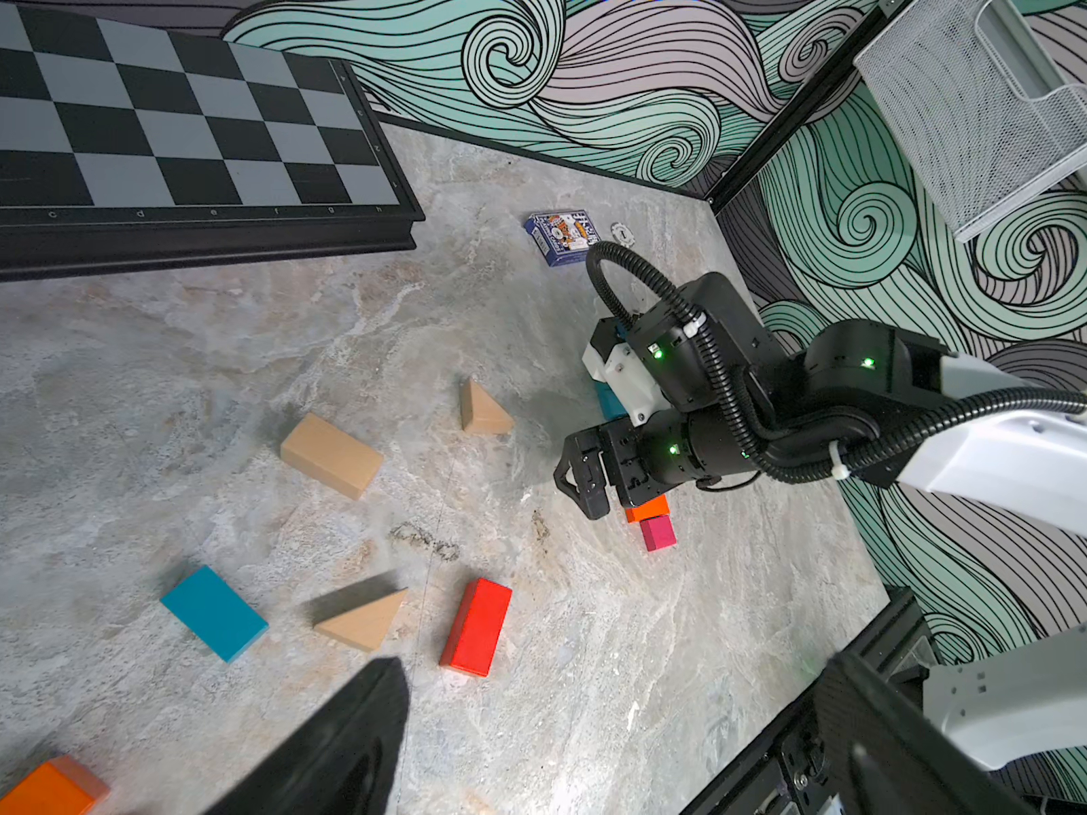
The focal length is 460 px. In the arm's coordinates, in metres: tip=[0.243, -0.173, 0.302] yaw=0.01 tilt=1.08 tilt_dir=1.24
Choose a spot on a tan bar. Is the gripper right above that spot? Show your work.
Tan bar: at (331, 455)
Where the gripper would land: (383, 688)
Gap right in the picture ~ -0.069 m
Gap up in the picture ~ 0.135 m
Picture right, in the arm's axes = (cos(yaw), sin(yaw)) = (cos(0.01), sin(0.01)) = (1.000, 0.010)
Picture up, in the arm's axes = (-sin(yaw), cos(yaw)) = (-0.010, 1.000)
Move = gap right * picture right + gap up * picture up = -0.069 * (1.000, 0.010) + 0.135 * (-0.010, 1.000) = (-0.070, 0.134) m
Goal = tip + move = (0.243, -0.173) + (-0.070, 0.134) = (0.173, -0.039) m
Distance to move = sqrt((-0.070)**2 + 0.134**2) = 0.151 m
Lined up (within 0.02 m)? 0.151 >= 0.02, so no
